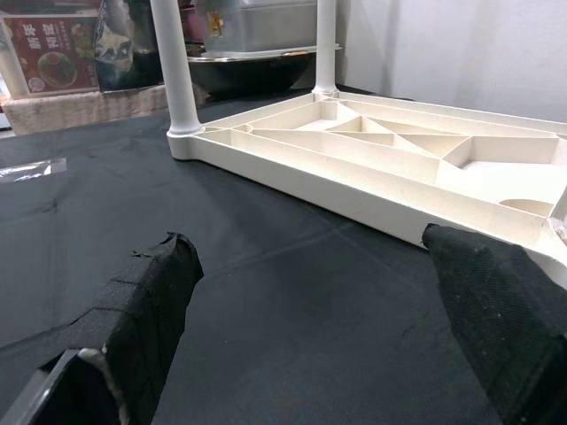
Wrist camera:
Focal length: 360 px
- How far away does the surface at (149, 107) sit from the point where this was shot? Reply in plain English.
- The distance from the camera to the surface at (149, 107) comes out to 1044 mm.
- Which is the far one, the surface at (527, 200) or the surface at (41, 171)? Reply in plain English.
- Checking the surface at (527, 200) against the surface at (41, 171), the farther from the camera turns out to be the surface at (41, 171).
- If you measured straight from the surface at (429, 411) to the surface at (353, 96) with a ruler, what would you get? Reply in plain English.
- Taking depth into account, the surface at (429, 411) and the surface at (353, 96) are 586 mm apart.
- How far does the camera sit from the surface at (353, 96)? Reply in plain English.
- Relative to the camera, the surface at (353, 96) sits at a depth of 675 mm.
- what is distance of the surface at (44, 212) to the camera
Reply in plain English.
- The surface at (44, 212) sits 389 mm from the camera.
